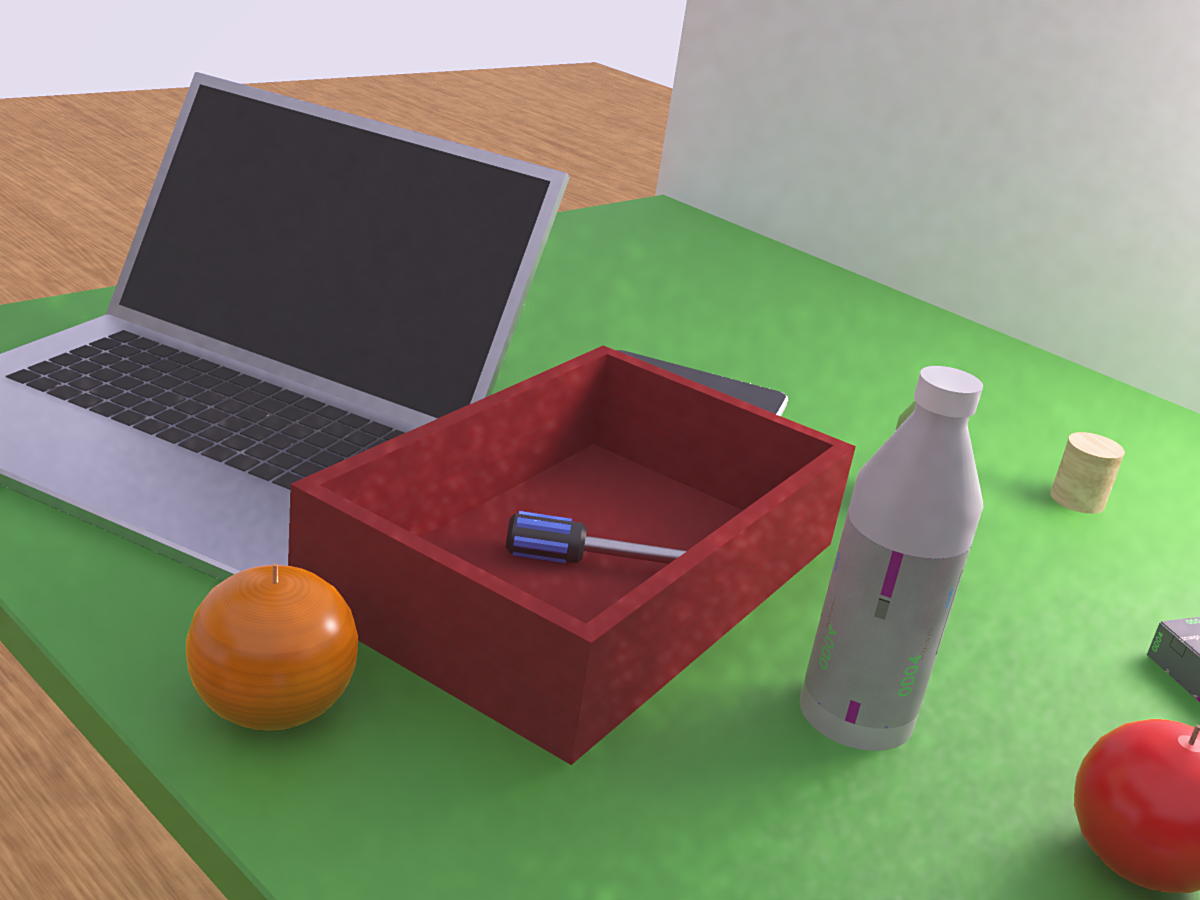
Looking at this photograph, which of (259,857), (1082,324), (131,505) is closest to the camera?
(259,857)

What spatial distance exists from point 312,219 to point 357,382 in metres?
0.132

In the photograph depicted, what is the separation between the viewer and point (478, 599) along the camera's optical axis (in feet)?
2.143

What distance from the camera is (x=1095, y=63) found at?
117.1 cm

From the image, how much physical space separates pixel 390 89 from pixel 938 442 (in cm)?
541.4

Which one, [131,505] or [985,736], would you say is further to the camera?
[131,505]

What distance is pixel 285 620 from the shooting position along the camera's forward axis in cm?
61.0

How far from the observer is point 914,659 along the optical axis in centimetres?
67.0

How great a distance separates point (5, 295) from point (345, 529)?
2929mm

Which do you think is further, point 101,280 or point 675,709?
point 101,280

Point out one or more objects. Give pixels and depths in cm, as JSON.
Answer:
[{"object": "bottle", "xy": [897, 571], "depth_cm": 64.5}, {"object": "screwdriver", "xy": [571, 541], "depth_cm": 79.6}]

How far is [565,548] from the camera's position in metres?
0.795

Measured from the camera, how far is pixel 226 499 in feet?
2.642

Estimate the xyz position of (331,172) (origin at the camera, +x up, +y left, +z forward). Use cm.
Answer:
(20.6, 19.9, 97.5)

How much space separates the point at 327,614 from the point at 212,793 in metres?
0.095

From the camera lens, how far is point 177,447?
853 millimetres

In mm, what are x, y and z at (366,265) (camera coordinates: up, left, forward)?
(134, 170, 955)

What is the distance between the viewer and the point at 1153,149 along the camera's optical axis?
3.785 feet
